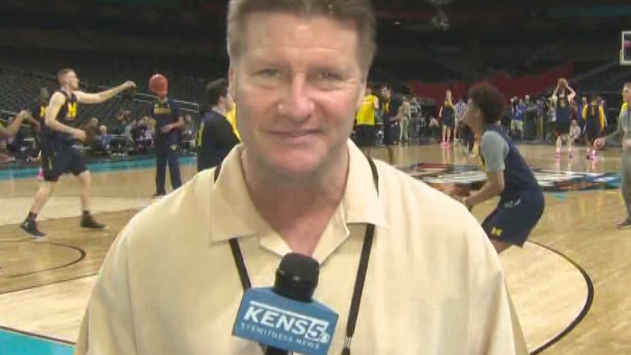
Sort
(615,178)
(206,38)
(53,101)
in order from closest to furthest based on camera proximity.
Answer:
(53,101) < (615,178) < (206,38)

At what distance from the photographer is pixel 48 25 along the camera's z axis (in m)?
30.2

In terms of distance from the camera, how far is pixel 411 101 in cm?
2893

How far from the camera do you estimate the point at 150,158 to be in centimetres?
2078

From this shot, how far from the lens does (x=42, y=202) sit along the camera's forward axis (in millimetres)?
9293

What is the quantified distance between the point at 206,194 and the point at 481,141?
4.45 meters

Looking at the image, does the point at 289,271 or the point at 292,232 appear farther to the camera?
the point at 292,232

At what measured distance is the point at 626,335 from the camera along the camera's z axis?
17.8ft

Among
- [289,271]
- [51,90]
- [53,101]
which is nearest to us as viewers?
[289,271]

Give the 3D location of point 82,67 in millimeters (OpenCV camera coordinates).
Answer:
(-8266, -3909, 29470)

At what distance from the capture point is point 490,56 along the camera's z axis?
124 feet

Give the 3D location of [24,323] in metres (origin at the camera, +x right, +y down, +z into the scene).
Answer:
(-2.01, 1.01, 5.77)

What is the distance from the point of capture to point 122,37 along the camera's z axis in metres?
31.4

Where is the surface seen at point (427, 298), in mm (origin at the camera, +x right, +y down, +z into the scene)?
(179, 194, 1316)

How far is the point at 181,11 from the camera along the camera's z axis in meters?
33.4

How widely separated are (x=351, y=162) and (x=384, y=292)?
0.79 ft

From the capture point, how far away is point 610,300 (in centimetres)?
637

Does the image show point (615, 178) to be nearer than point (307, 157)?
No

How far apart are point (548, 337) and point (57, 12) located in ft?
92.9

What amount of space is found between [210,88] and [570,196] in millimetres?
7509

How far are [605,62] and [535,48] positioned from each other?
3.33m

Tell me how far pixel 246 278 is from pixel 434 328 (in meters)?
0.31

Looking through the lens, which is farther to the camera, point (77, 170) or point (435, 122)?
point (435, 122)
